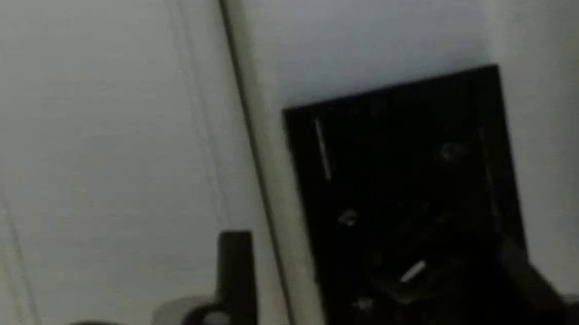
**Question:** Report the depth value at the spot at pixel (425, 21).
[1] 9.9 cm [2] 31.0 cm [3] 17.5 cm [4] 5.6 cm
**Answer:** [3] 17.5 cm

**Question:** Tell me the distance between the camera and the spot at pixel (222, 192).
[1] 30.0 cm [2] 17.8 cm [3] 10.6 cm
**Answer:** [2] 17.8 cm

**Question:** distance camera the spot at pixel (177, 84)
[1] 30.0 cm [2] 17.3 cm
**Answer:** [2] 17.3 cm

**Question:** distance camera the spot at pixel (28, 302)
[1] 16.9 cm [2] 10.2 cm
**Answer:** [1] 16.9 cm

**Question:** Distance, the spot at pixel (535, 74) to the spot at pixel (138, 259)?
[1] 5.8 cm [2] 17.5 cm [3] 3.3 cm [4] 10.1 cm
**Answer:** [4] 10.1 cm

